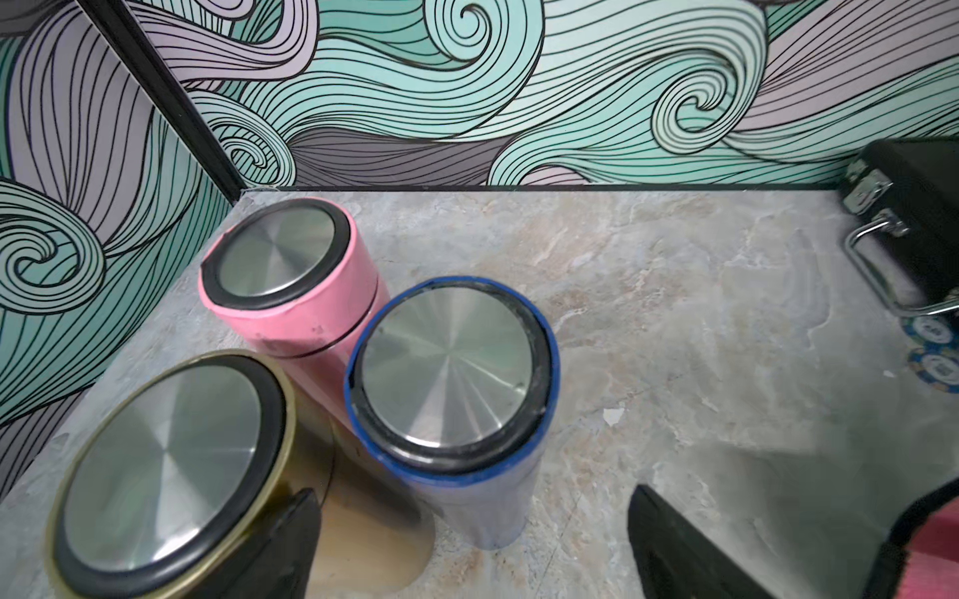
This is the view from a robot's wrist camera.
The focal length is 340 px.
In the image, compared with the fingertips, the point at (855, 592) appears lower.
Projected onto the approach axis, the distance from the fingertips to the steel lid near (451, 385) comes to 1.1cm.
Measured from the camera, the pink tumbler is 12.3cm away.
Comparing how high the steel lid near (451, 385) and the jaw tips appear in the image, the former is higher.
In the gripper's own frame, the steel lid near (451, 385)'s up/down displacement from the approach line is 2.8cm up.
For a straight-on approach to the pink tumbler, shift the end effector 6.7cm to the left and 3.9cm up.
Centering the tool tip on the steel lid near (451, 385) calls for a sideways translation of 0.6cm to the left.
